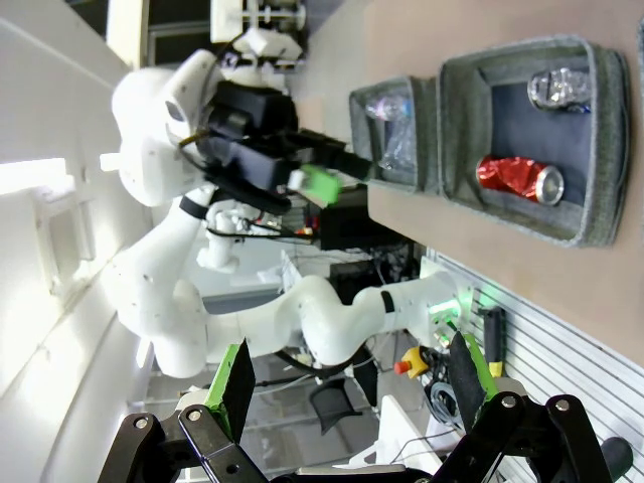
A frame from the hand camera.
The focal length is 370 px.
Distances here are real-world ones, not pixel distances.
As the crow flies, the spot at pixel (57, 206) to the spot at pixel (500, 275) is 2.957 meters.
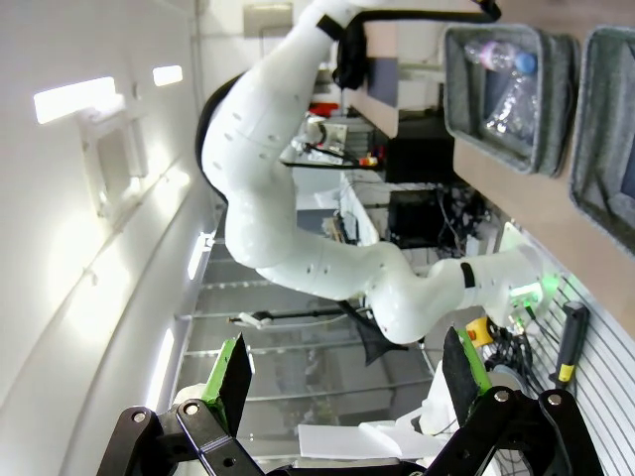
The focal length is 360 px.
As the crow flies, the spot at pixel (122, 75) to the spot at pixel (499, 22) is 3.008 meters.
